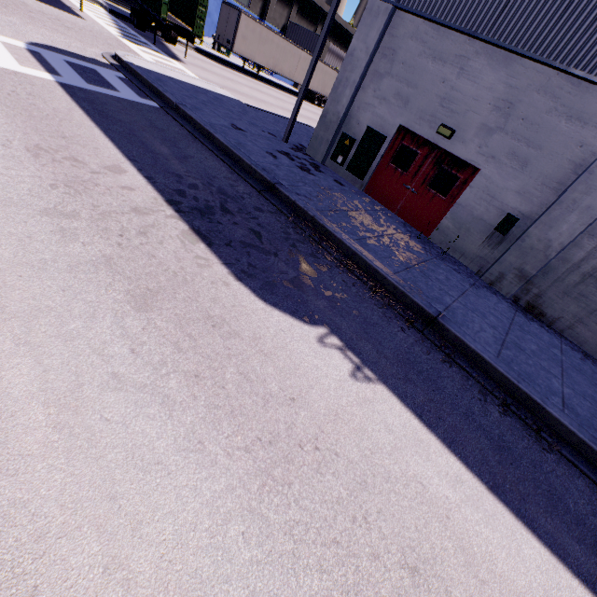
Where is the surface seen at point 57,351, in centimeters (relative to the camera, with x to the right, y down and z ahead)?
(-216, 47, 267)

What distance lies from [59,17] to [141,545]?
2004 cm

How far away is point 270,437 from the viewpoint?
9.48 ft

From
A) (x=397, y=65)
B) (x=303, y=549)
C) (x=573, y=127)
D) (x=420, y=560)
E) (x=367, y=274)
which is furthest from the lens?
(x=397, y=65)

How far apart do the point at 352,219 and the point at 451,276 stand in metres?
3.09

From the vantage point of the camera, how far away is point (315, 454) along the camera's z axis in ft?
9.70

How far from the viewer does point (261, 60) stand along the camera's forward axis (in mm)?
27109

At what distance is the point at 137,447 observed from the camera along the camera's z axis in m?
2.38

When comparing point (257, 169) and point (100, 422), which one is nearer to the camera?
point (100, 422)

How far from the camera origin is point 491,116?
8.22 meters

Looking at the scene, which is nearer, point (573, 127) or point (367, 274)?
point (367, 274)

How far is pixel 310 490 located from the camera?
2684mm

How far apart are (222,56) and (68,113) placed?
30.7 m

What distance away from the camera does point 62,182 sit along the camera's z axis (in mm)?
4496

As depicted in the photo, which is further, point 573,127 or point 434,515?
point 573,127

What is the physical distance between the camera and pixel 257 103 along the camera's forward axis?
18375 millimetres

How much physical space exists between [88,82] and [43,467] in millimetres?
10334

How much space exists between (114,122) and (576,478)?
36.3ft

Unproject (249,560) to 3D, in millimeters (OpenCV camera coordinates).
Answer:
(-353, 1885, 2150)

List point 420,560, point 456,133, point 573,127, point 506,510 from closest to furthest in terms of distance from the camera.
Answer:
point 420,560 → point 506,510 → point 573,127 → point 456,133

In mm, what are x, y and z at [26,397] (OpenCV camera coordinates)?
(-2110, 771, 2316)

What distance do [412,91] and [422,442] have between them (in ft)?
33.4

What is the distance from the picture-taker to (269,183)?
25.3 feet
